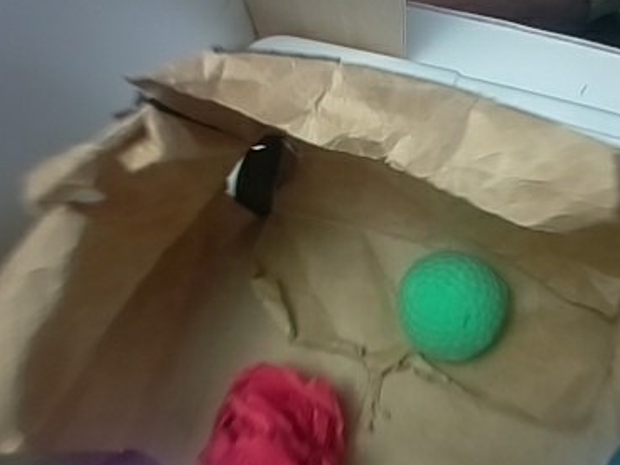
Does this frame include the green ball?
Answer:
yes
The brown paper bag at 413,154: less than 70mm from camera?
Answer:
no
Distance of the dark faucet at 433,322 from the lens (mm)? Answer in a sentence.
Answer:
I don't see a dark faucet.
